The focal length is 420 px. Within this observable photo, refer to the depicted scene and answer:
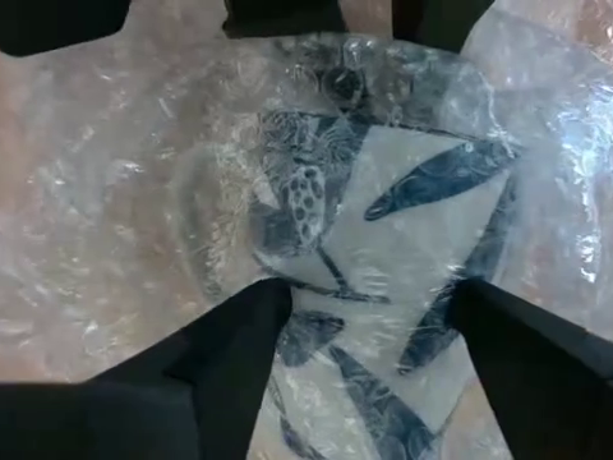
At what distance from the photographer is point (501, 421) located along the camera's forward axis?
0.081m

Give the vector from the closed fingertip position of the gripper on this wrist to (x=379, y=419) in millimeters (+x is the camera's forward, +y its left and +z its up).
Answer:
(2, 1, -32)

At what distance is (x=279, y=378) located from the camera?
0.367 ft

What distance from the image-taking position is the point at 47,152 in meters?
0.145

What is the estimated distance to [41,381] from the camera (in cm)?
16.6

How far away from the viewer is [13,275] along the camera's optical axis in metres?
0.154

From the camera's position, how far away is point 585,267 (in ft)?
0.429

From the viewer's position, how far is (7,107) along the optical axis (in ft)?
0.469

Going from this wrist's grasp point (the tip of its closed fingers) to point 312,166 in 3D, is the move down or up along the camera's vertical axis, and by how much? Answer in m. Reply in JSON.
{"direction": "up", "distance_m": 0.035}

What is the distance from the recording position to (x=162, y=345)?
0.070 metres

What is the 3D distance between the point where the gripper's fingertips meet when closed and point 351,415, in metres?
0.032

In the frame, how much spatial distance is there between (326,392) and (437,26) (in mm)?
92

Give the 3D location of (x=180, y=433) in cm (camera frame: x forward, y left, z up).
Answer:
(5.3, 1.6, -2.6)

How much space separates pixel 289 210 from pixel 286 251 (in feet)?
0.034

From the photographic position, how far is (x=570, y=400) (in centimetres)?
6.0

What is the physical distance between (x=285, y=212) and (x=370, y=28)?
0.223 feet

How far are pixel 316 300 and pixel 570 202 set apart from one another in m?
0.087

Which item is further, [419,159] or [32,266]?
[32,266]

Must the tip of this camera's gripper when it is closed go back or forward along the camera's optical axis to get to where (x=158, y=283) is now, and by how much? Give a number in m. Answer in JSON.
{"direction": "forward", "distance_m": 0.043}

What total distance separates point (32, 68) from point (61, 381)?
4.46 inches

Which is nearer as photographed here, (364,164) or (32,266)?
(364,164)

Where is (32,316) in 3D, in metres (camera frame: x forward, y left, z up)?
(0.157, 0.098, -0.031)

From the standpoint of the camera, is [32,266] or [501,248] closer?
[501,248]

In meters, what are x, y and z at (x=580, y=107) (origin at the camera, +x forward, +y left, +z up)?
(0.123, -0.087, 0.039)

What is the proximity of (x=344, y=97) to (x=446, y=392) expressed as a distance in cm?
8.2
